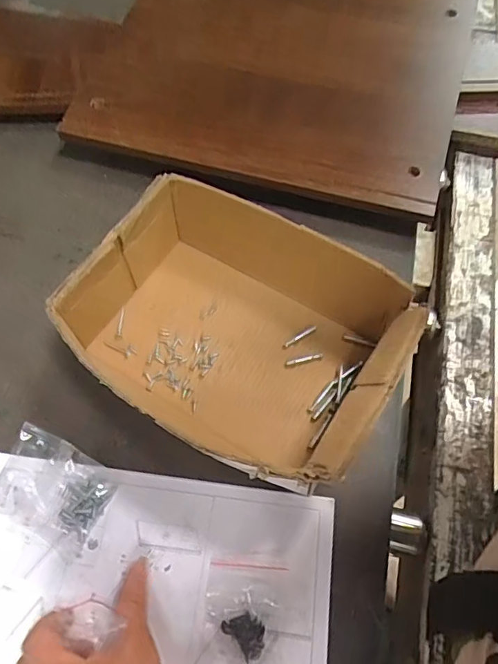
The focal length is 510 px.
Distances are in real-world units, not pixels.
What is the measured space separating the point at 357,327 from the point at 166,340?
0.587ft

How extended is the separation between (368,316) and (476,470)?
0.158m

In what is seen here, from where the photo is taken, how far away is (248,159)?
533 millimetres

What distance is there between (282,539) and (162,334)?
0.208m

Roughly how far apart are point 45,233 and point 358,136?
34.9cm

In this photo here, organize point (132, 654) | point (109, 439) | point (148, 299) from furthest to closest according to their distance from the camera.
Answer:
point (148, 299), point (109, 439), point (132, 654)

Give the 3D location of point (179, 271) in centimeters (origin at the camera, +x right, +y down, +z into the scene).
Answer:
(-7.0, -6.0, 50.7)

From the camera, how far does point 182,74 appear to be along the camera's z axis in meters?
0.579

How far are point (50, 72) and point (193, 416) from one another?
18.86 inches

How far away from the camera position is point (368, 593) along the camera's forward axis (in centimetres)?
38.0

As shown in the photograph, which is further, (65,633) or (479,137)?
(479,137)

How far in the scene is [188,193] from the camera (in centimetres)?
46.0

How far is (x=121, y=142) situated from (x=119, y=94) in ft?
0.271

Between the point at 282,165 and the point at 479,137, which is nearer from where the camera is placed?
the point at 282,165

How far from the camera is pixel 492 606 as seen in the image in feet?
0.953

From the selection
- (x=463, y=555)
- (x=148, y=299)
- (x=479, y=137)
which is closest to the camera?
(x=463, y=555)

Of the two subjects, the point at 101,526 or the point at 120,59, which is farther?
the point at 120,59

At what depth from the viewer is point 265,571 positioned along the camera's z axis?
1.246ft

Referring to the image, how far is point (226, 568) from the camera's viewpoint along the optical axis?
381 mm

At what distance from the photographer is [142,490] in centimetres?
41.3

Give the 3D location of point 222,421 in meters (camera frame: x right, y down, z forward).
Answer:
(-0.023, 0.076, 0.437)

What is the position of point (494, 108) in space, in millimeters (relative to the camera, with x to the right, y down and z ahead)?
(293, -267, 604)

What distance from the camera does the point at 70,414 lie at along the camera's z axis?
17.59 inches
